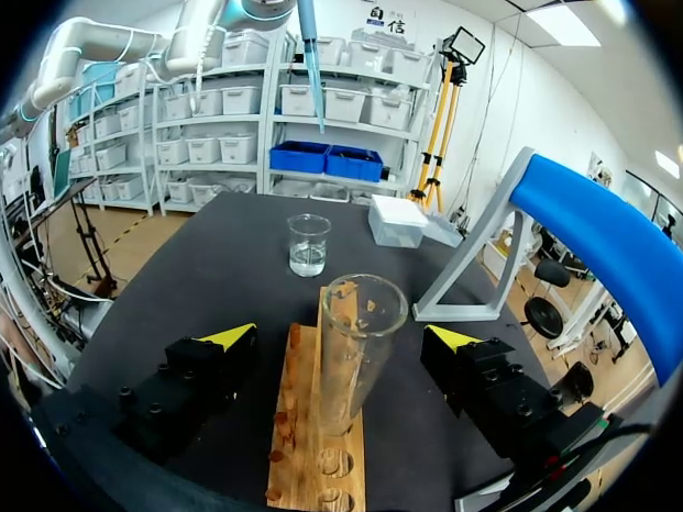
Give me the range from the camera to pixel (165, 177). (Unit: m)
1.808 metres

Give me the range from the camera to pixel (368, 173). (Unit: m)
1.610 metres

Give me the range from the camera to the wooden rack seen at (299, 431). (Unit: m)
0.165 metres

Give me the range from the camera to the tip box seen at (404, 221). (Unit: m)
0.453 metres

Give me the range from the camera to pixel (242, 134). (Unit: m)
1.803 metres

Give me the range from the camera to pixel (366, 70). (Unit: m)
1.217 metres

